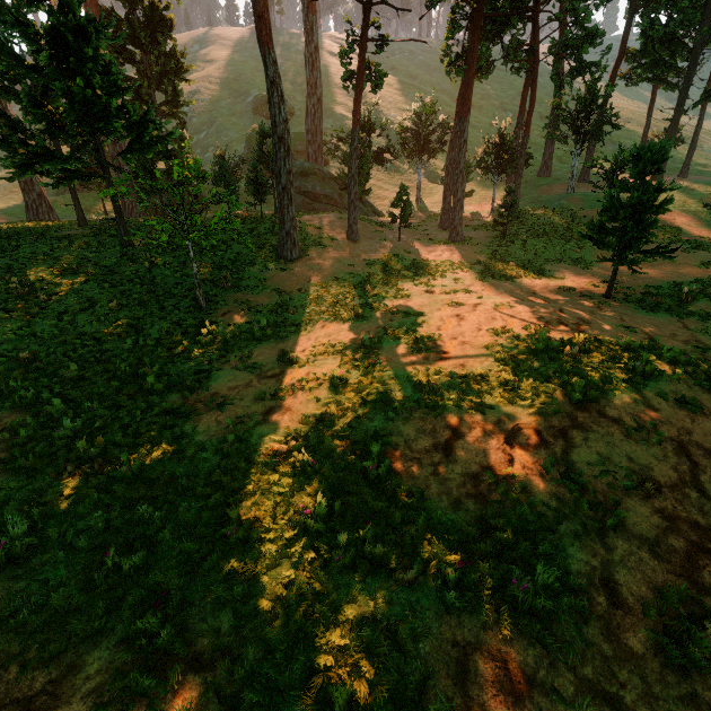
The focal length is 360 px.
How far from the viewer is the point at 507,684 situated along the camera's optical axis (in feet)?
12.9

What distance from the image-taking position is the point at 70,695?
392 cm

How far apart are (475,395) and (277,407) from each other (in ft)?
15.6

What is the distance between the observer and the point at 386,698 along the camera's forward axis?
3.72 meters

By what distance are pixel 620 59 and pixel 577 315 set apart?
117 feet

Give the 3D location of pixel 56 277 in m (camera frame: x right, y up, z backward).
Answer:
(-12.89, 3.38, -15.67)

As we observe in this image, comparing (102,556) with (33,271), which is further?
(33,271)

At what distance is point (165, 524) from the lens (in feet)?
19.1

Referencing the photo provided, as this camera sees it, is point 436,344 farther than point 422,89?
No

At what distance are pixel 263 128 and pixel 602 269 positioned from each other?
24652mm

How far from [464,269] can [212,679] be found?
20.8 meters

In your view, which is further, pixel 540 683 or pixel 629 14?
pixel 629 14

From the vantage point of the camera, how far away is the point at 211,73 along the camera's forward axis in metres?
59.6

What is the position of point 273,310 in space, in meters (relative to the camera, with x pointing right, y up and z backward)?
(-3.31, 1.80, -14.68)

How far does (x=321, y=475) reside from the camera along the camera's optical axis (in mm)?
6604

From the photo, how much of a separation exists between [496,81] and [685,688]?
280 ft

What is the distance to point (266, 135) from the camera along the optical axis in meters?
26.8

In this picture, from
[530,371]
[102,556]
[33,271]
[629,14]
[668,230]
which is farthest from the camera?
[629,14]

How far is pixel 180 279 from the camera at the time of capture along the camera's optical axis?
53.7ft

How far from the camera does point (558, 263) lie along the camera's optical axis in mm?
23917

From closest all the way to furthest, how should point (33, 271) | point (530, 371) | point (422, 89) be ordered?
point (530, 371)
point (33, 271)
point (422, 89)

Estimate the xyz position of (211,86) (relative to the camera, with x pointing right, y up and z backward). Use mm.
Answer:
(-22573, 42230, -57096)

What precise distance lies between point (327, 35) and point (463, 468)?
100 m
